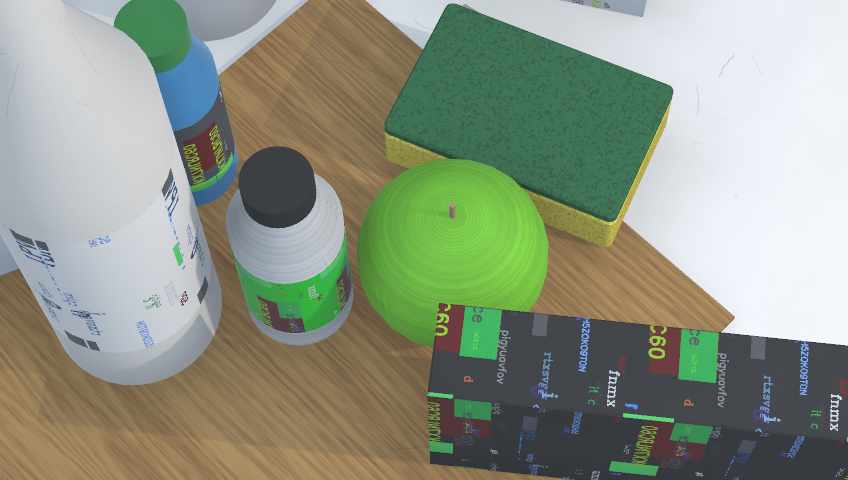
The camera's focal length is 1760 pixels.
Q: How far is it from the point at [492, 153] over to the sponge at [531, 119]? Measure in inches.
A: The estimated distance from the sponge at [531, 119] to the point at [492, 153] is 1.0 inches.
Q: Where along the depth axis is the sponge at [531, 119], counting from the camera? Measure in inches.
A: The z-distance from the camera to the sponge at [531, 119] is 31.4 inches.
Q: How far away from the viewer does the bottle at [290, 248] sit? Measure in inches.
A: The estimated depth of the bottle at [290, 248] from the camera is 27.9 inches.
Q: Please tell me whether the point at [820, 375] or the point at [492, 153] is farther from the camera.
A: Given the point at [820, 375] and the point at [492, 153], the farther one from the lens is the point at [492, 153].
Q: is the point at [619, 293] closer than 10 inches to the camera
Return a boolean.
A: False
